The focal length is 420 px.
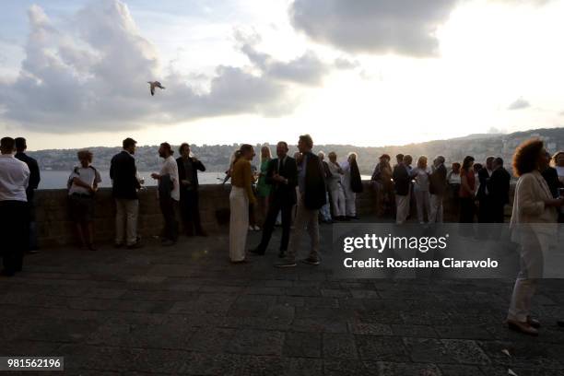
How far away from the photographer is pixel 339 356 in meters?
3.18

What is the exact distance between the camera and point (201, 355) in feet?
10.4

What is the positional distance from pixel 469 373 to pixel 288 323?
60.8 inches

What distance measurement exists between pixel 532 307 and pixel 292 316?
2.58m

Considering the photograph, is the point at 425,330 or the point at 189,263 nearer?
the point at 425,330

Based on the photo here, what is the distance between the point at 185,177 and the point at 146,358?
18.3ft

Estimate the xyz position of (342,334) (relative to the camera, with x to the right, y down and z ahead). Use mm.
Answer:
(522, 1264, 3619)

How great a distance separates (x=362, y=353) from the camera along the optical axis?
3232 millimetres

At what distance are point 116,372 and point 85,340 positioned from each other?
28.5 inches

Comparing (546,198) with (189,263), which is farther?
(189,263)

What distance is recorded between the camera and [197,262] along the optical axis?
21.1ft

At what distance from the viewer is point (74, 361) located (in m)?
3.09

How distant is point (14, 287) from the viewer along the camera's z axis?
500 cm

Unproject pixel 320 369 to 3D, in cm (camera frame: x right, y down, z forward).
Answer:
(27, 129, 297)

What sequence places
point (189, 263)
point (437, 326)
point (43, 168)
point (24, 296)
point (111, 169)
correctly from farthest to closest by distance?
point (43, 168)
point (111, 169)
point (189, 263)
point (24, 296)
point (437, 326)

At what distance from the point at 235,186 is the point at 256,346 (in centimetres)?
340

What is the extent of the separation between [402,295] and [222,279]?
2.24 metres

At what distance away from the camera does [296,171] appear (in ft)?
21.7

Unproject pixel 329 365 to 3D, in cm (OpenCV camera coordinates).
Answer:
(34, 128, 303)

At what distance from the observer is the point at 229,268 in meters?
6.03

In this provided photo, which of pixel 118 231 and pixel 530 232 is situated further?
pixel 118 231

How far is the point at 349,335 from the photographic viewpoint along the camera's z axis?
11.7 feet

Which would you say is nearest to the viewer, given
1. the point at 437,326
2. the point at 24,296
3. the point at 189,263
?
the point at 437,326
